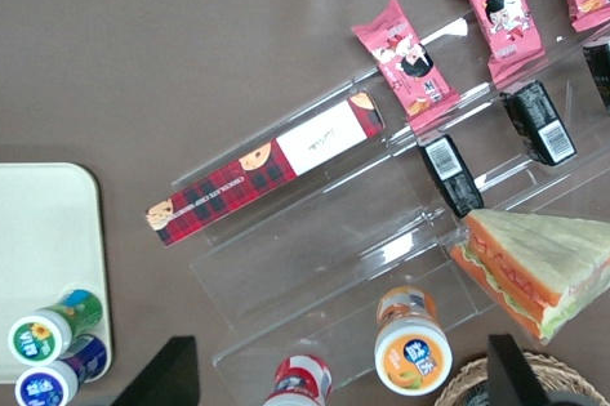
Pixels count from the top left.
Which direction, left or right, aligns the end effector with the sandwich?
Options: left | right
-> right
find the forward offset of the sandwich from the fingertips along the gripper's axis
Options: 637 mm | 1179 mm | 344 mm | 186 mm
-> 186 mm
